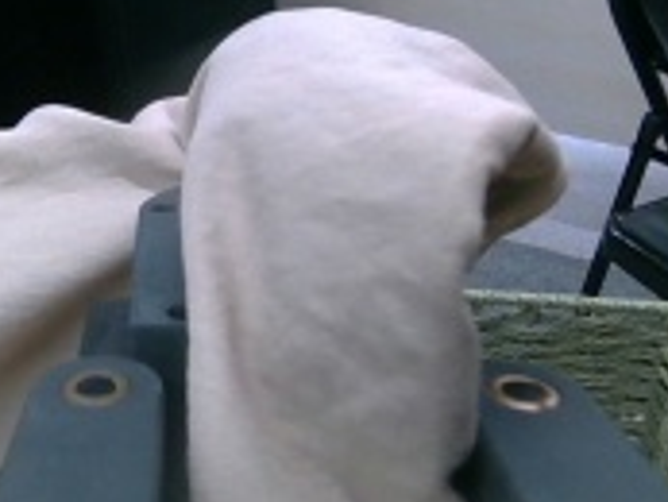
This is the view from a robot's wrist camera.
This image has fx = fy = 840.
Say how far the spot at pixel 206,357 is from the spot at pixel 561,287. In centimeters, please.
165.8 cm
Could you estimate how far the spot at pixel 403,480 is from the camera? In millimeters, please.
73 mm
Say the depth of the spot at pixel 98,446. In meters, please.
0.066 m
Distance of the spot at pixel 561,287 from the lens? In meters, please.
1.678 m
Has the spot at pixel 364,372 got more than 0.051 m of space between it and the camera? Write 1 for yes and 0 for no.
1
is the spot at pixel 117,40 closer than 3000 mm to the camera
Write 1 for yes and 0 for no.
1
